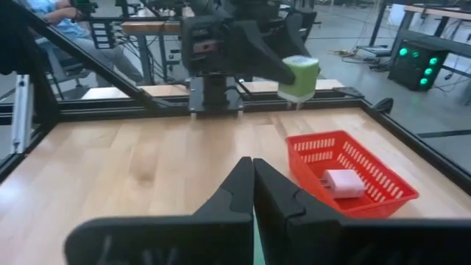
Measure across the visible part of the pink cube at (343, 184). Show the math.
Physical span: about 4.5 cm
Opposite edges: (343, 169), (343, 198)
Span in pixels = 198 - 169 = 29 px
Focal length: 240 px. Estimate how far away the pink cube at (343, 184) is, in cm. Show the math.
Distance = focal length * physical span / span in pixels = 240 * 4.5 / 29 = 37.2 cm
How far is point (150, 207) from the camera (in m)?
0.337
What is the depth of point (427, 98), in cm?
301.5
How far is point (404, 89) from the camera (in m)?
3.265
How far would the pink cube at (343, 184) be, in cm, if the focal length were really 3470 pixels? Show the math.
Distance = focal length * physical span / span in pixels = 3470 * 4.5 / 29 = 538.4 cm
